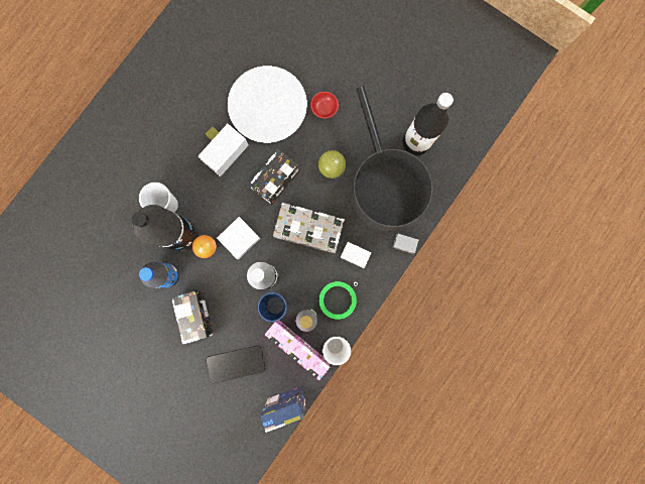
Question: I need to know: is the box near (224, 149) over 200 cm from the camera?
Answer: No

Question: Is the distance from the camera to the point at (354, 372) greater than the distance to the bottle near (262, 275)?
Answer: Yes

Question: dist the box near (224, 149) to the bottle near (262, 275)? Give it in cm.
Answer: About 39 cm

Question: Which one's further back, the point at (380, 221) or the point at (434, 121)?
Answer: The point at (380, 221)

Question: Estimate depth: the point at (291, 224). Give it in cm.
Answer: About 123 cm

Question: Check whether the distance from the camera to the point at (336, 228) is below 200 cm.
Answer: Yes

Question: How far away does the point at (599, 13) sit from the point where this was shot? Give it in cm.
Answer: About 199 cm

